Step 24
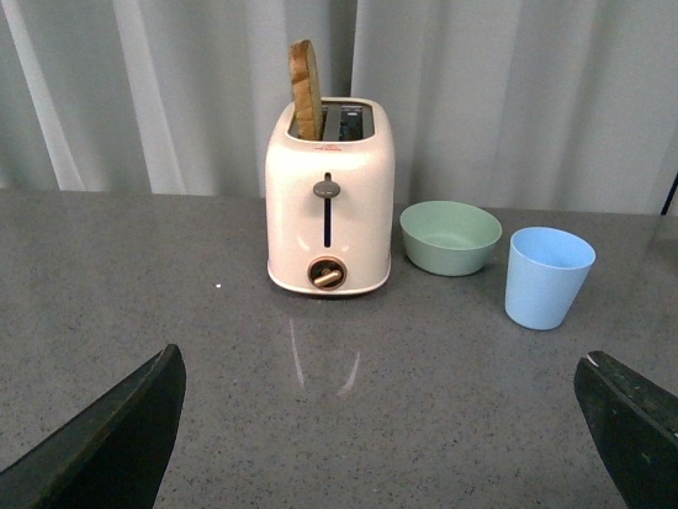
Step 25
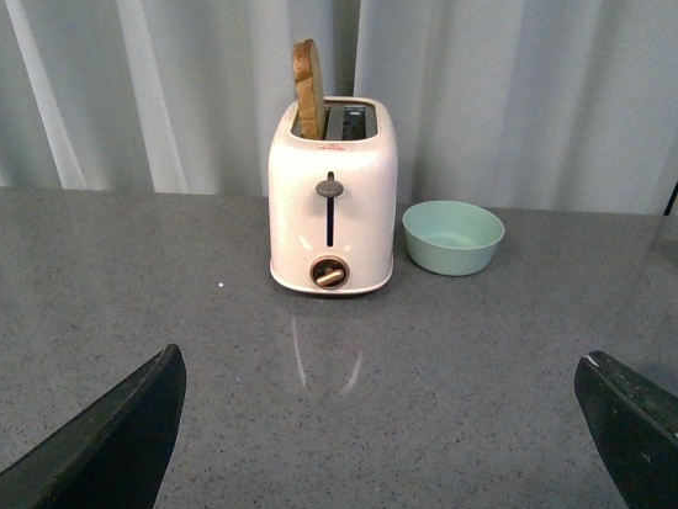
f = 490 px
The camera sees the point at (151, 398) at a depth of 8.3 centimeters.
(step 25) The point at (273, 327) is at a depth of 49.1 centimeters.
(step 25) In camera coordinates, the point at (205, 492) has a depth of 33.4 centimeters.
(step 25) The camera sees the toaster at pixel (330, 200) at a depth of 45.5 centimeters.
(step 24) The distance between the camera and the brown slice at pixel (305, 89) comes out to 49.2 centimeters.
